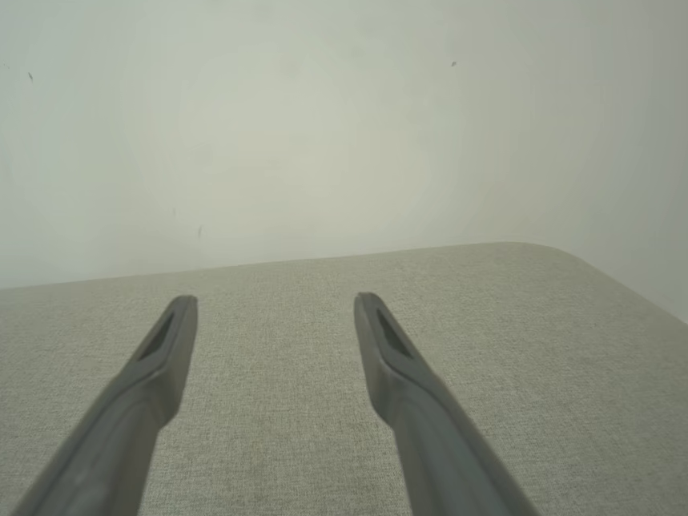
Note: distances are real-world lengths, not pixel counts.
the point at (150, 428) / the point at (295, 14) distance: 57.4 cm.
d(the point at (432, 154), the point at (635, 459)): 47.1 cm.
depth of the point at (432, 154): 61.3 cm.
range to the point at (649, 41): 58.9 cm.
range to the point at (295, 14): 52.9 cm.
